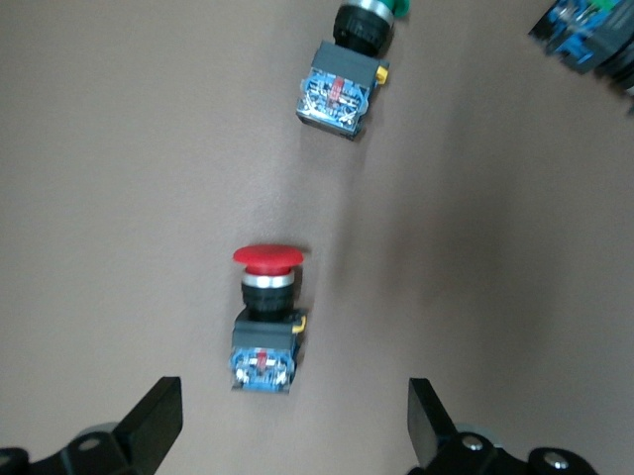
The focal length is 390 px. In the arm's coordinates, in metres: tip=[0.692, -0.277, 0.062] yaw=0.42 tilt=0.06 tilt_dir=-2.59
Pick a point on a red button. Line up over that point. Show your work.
Red button: pixel (264, 259)
Going straight down, the gripper lands at: (309, 333)
Offset right in the image ≈ -0.019 m
Offset up in the image ≈ 0.050 m
Image right, in the arm's axes = (cos(yaw), sin(yaw)) = (cos(0.42), sin(0.42)) = (0.913, 0.408)
Image up, in the arm's axes = (-sin(yaw), cos(yaw)) = (-0.408, 0.913)
Move = offset right × image right + offset up × image up = -0.019 × (0.913, 0.408) + 0.050 × (-0.408, 0.913) = (-0.038, 0.038) m
Target = tip + move = (0.692, -0.277) + (-0.038, 0.038) = (0.654, -0.239) m
Length of the move = √((-0.038)² + 0.038²) = 0.054 m
Lined up to begin with (within 0.02 m)? 0.054 ≥ 0.02, so no
